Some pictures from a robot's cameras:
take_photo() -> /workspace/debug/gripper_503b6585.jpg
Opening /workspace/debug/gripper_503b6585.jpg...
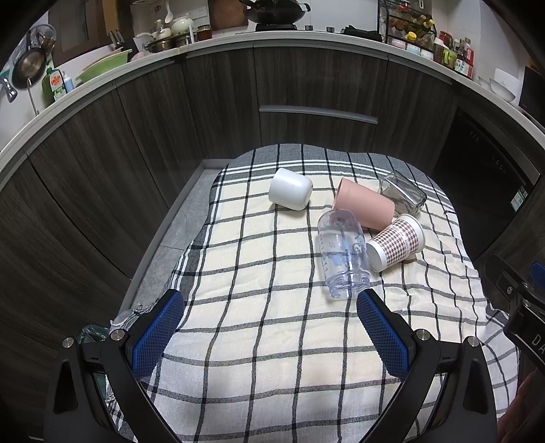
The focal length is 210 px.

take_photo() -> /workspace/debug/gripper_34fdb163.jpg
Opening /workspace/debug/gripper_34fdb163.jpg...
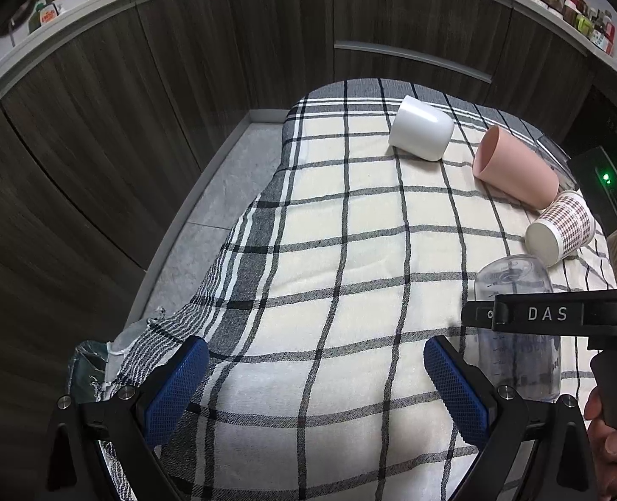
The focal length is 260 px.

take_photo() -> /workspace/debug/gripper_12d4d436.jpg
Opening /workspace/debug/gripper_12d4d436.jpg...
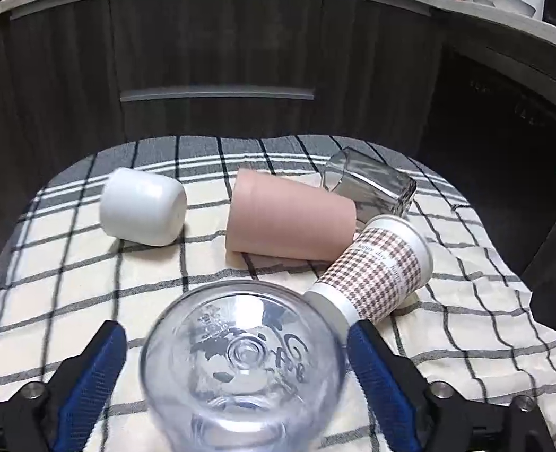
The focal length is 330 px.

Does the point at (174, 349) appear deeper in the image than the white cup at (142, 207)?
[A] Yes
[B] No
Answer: B
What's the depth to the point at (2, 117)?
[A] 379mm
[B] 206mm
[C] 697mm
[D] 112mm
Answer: C
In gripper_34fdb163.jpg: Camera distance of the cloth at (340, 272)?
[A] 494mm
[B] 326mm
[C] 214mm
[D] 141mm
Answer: C
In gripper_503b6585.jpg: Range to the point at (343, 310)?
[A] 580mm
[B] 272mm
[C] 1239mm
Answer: B
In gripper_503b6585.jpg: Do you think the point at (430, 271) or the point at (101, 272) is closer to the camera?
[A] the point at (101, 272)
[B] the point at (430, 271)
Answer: B
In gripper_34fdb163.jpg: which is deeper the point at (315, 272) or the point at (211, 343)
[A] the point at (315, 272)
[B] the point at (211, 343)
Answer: A
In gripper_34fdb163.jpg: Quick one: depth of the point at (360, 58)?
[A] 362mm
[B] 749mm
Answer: B
